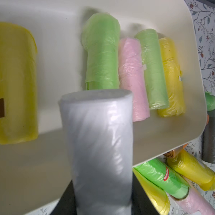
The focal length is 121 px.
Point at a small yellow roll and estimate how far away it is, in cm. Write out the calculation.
Position in the image: (13, 84)
Edge pixels: (13, 24), (18, 142)
Size in the image = √((18 - 13)² + (142 - 24)²) = 118 px
True size ≈ 12.9 cm
Distance from the camera = focal length × true size / size in the image = 121 × 12.9 / 118 = 13.2 cm
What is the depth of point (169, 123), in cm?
26.5
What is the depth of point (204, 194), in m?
0.336
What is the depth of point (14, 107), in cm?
13.4
